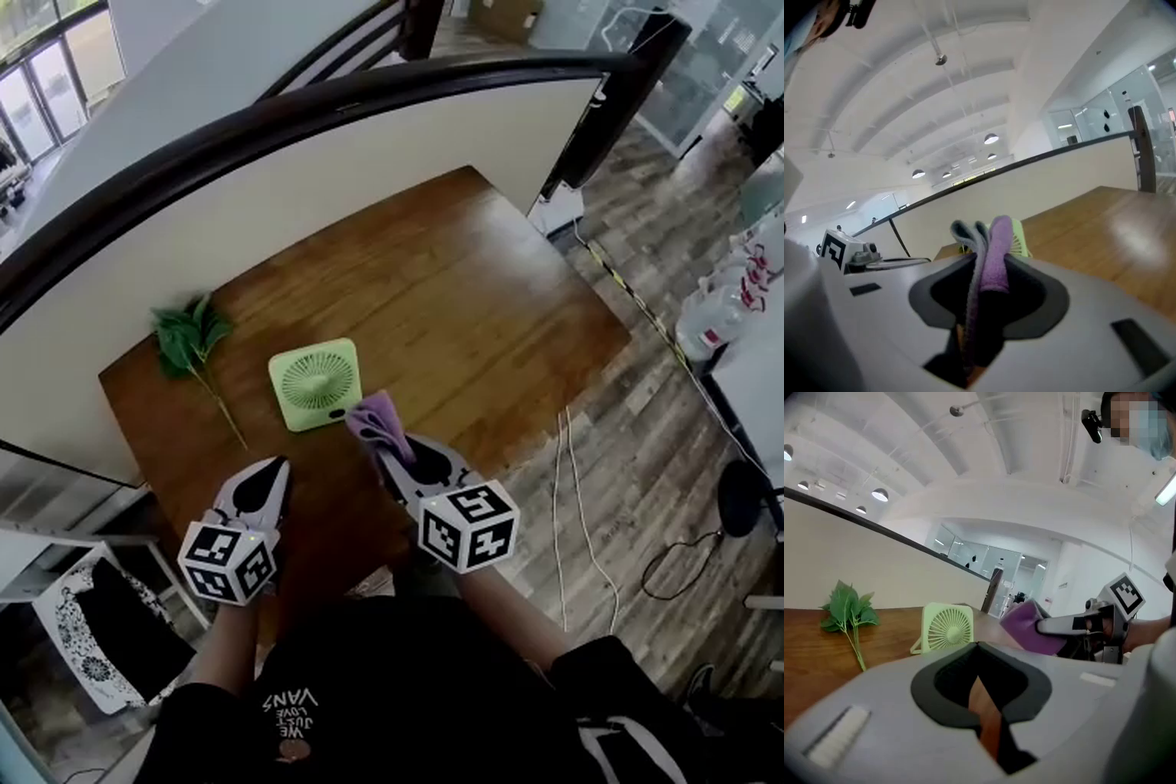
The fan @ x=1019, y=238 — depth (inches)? 8.8 in
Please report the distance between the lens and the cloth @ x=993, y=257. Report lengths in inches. 3.7 in
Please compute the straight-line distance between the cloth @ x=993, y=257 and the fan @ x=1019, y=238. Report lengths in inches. 6.0 in
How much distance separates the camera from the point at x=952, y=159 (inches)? 234.7 in
